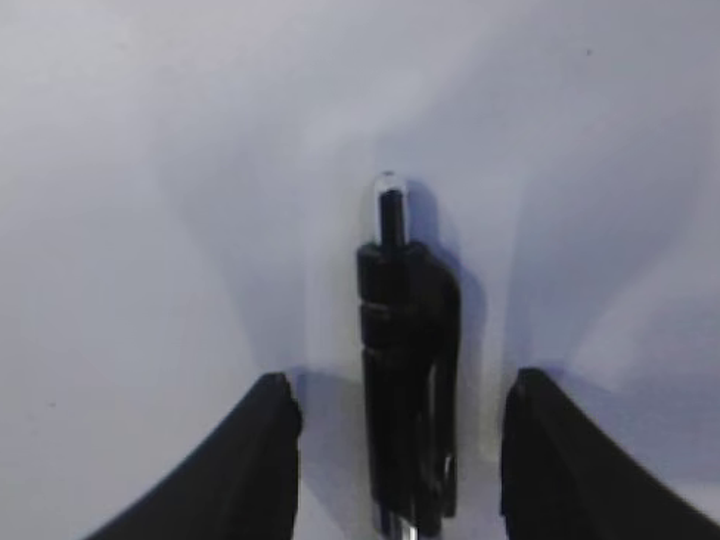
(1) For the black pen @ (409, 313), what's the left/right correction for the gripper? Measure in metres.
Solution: Right: 0.002 m.
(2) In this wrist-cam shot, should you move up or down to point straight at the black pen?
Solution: Up.
